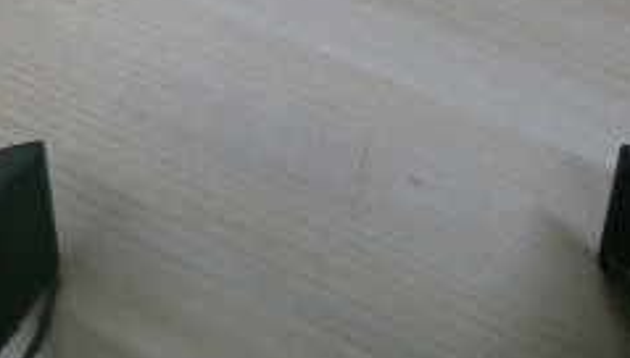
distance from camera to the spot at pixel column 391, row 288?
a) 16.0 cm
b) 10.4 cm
b
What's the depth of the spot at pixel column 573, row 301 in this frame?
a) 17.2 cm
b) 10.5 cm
b
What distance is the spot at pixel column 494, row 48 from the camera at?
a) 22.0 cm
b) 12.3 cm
b
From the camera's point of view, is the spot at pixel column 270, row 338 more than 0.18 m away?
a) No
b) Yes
a
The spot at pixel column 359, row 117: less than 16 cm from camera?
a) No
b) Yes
b
